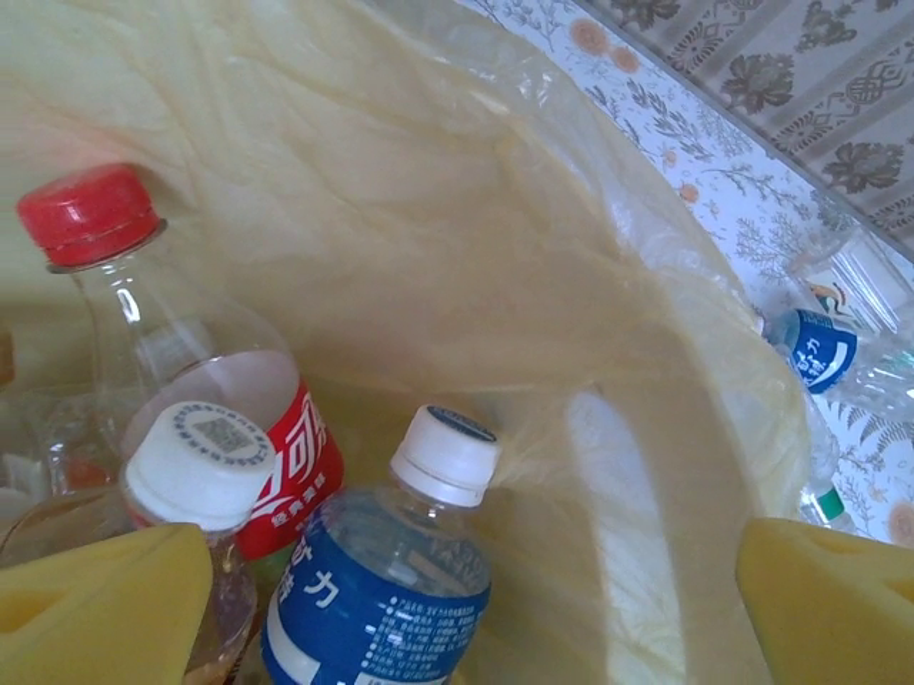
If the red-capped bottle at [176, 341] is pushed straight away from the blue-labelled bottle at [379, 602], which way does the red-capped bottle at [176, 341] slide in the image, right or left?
left
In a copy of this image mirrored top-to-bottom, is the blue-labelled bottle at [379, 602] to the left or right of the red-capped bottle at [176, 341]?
right
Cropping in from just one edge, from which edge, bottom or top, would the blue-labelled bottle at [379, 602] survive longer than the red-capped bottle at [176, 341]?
top
